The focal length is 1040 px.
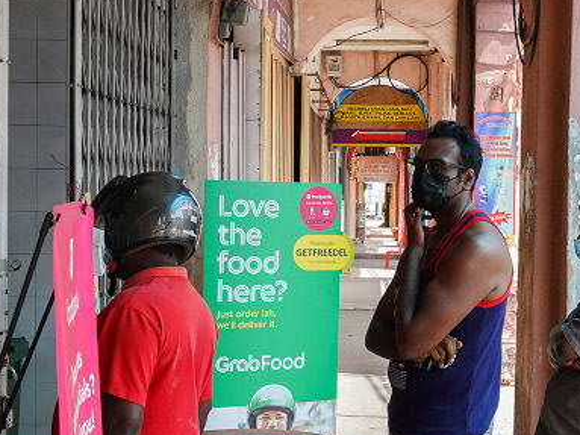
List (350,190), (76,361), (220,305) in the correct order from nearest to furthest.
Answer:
(76,361)
(220,305)
(350,190)

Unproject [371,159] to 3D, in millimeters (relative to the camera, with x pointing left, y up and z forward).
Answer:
(-2760, 1919, 35245)

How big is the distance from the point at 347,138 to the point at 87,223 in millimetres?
17283

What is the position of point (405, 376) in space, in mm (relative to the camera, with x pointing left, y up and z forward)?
(-388, -537, 3476)

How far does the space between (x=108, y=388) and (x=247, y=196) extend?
9.18 ft

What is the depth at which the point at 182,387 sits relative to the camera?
2.77m

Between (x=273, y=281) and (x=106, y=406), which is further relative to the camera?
(x=273, y=281)

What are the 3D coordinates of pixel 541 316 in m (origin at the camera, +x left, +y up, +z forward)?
(-1.37, -0.54, 5.65)

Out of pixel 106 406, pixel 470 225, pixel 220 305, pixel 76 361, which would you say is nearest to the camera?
pixel 76 361

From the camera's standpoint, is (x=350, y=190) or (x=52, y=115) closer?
(x=52, y=115)

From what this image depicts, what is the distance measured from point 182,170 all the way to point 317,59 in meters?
12.3

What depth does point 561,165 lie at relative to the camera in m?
5.64

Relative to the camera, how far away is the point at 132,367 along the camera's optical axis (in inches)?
102

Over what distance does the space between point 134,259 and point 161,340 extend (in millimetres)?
271

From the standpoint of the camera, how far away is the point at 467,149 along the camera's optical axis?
3527mm

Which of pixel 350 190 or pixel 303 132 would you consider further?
pixel 350 190

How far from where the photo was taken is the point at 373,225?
58093mm

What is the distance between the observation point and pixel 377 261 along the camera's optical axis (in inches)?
1083

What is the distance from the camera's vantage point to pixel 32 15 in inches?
229

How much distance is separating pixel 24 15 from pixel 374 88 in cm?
1334

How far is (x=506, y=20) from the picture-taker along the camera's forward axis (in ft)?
39.5

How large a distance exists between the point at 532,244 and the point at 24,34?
9.96ft

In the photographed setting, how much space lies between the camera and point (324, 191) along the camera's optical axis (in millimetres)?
5309
